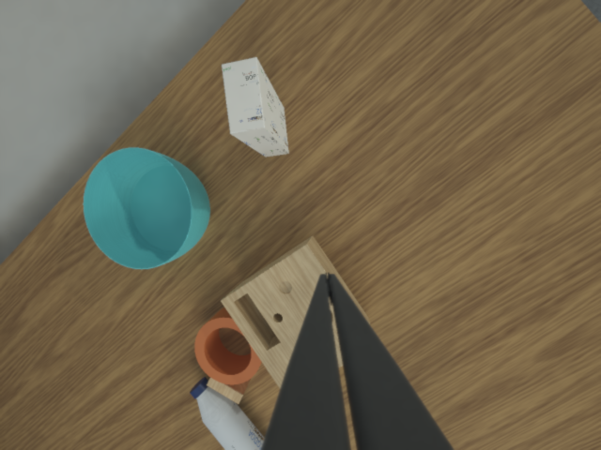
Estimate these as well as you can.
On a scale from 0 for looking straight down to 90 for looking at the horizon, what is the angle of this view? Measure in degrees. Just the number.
10

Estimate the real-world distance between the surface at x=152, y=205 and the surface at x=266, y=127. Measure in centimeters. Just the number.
27.9

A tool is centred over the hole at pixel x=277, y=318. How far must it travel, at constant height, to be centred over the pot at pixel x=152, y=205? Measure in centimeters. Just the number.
24.9

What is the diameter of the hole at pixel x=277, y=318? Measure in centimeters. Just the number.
1.3

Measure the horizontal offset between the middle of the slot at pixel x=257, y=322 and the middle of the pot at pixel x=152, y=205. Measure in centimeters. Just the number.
23.1

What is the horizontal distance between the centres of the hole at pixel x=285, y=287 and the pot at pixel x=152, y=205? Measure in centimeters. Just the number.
23.8

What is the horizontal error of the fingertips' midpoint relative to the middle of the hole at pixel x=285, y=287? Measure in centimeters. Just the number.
9.3

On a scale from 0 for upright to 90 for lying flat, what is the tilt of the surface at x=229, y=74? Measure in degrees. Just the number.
90

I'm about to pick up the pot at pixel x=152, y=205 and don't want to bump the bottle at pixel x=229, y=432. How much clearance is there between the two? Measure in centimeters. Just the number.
20.9

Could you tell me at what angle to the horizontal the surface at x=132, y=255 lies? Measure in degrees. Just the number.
83

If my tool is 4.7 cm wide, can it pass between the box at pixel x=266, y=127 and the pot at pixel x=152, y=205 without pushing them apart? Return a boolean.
true

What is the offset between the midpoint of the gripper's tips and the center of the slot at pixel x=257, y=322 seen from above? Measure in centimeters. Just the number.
15.6

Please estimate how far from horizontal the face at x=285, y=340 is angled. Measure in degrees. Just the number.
0

